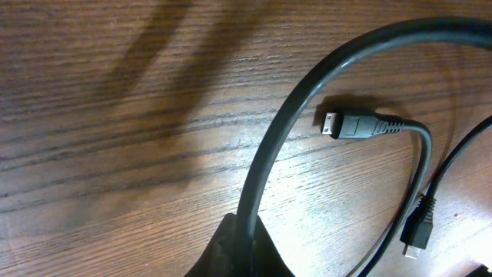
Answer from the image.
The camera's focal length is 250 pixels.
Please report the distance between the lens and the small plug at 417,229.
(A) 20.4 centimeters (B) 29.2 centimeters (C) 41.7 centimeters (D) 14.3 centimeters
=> A
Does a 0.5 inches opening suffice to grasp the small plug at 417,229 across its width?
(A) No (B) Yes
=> A
